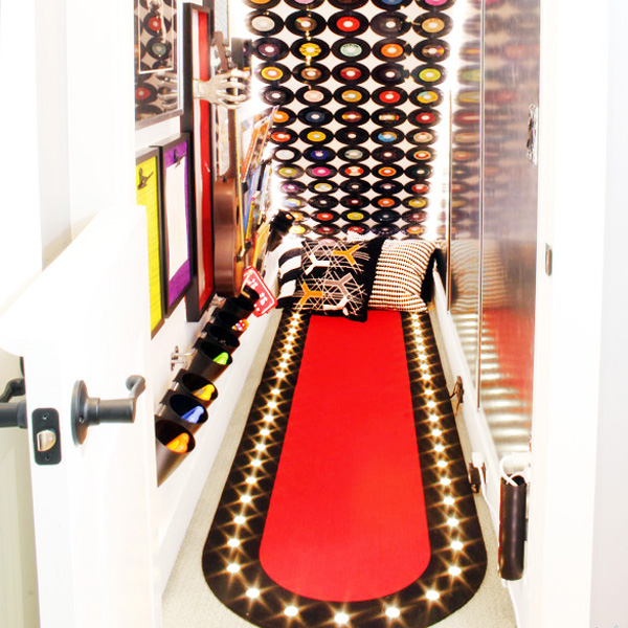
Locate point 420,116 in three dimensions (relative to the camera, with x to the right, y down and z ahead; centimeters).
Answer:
(49, -91, 399)

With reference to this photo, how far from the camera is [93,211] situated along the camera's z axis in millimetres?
1453

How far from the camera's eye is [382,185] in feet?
13.7

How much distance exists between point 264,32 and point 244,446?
1915 mm

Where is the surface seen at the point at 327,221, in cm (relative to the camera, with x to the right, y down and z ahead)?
(6, -46, 431)

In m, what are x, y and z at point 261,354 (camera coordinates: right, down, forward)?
(-0.23, 0.17, 3.71)

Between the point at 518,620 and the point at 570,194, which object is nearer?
the point at 570,194

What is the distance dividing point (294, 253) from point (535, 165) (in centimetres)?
228

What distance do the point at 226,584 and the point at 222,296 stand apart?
3.51 ft

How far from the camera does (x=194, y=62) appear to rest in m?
2.53

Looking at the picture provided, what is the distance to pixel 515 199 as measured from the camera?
7.13 ft

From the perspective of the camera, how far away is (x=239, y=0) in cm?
375

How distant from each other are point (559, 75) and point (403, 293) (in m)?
2.59

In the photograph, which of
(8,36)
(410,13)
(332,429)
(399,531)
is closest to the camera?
(8,36)

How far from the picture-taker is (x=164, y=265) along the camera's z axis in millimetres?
2246

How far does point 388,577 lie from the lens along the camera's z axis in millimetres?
2215

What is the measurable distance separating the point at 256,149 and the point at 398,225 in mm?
1230

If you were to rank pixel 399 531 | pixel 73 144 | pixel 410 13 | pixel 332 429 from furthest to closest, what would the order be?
1. pixel 410 13
2. pixel 332 429
3. pixel 399 531
4. pixel 73 144

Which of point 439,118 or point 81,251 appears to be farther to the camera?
point 439,118

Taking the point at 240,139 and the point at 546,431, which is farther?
the point at 240,139

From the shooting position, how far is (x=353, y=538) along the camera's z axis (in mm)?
2375

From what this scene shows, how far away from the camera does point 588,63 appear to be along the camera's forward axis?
1433mm

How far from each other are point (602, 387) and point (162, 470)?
1.08 m
